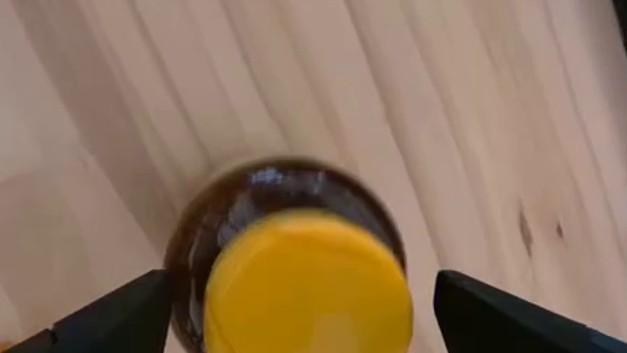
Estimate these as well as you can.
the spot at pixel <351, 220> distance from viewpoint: 12 cm
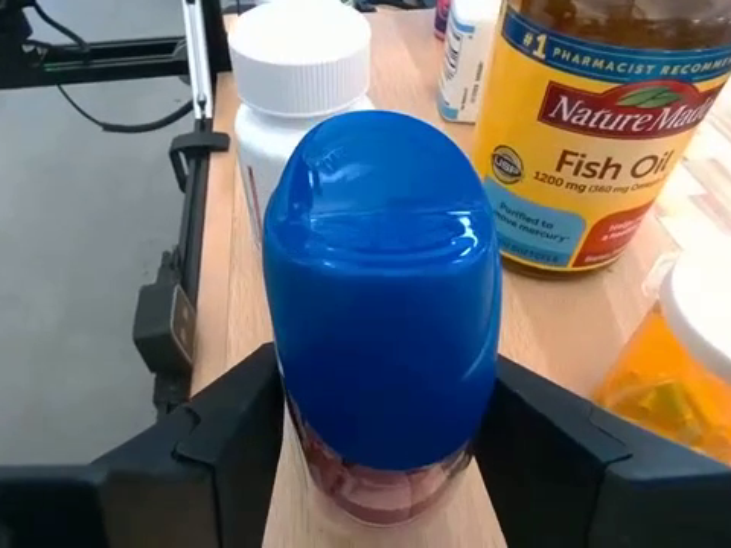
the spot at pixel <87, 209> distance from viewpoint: 156 cm
